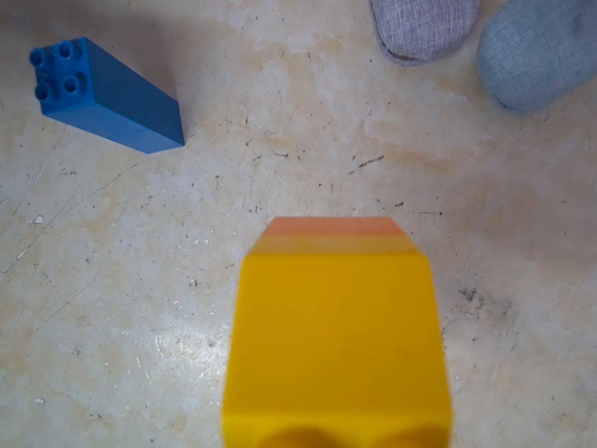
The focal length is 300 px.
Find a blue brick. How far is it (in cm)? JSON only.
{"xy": [93, 94], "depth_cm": 15.3}
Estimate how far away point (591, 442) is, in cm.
20.6
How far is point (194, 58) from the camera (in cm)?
22.7
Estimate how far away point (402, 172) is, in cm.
21.2
